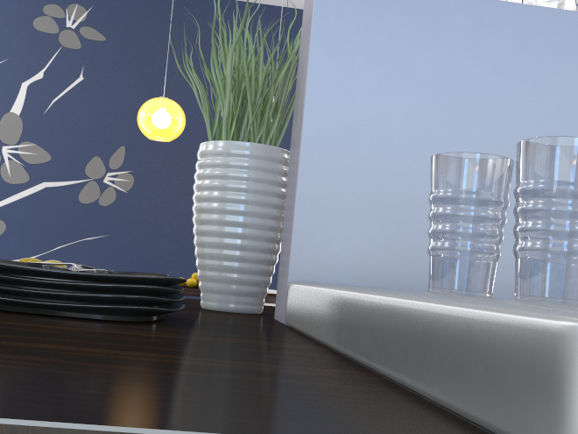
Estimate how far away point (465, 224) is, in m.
0.64
